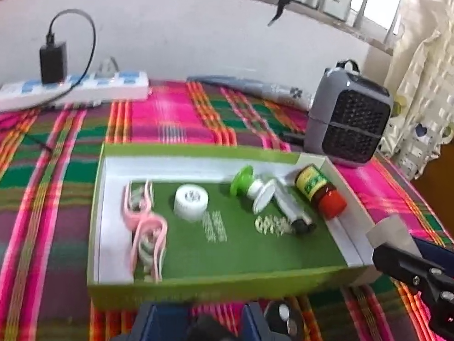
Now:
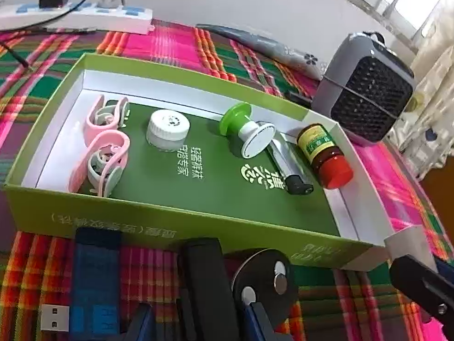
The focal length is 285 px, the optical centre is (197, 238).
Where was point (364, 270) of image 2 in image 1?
[367, 283]
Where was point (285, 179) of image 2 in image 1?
[291, 223]
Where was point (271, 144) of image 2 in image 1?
[274, 194]
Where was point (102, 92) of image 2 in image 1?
[125, 175]
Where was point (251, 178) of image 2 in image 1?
[264, 229]
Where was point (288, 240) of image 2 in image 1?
[300, 277]
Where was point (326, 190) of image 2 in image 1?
[327, 221]
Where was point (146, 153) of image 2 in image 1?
[178, 227]
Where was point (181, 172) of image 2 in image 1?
[210, 239]
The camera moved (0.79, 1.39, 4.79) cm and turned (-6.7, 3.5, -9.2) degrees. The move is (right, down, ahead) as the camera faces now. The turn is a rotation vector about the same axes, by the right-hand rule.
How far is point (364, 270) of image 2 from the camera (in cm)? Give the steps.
Match in image 1: (367, 283)
Lens distortion: too large to triangulate
Estimated depth ≈ 18.8 cm
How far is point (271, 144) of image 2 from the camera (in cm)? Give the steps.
Match in image 1: (274, 194)
Lens distortion: too large to triangulate
Estimated depth ≈ 21.8 cm
